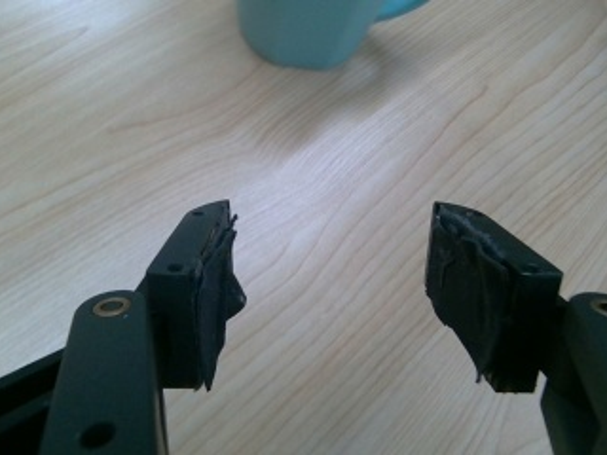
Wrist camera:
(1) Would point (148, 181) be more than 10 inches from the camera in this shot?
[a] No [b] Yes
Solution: a
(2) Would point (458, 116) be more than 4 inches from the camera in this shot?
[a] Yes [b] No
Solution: a
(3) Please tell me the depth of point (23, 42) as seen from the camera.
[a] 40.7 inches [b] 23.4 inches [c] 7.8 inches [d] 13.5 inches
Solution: c
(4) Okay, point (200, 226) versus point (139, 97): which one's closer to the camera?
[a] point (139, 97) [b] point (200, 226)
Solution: b
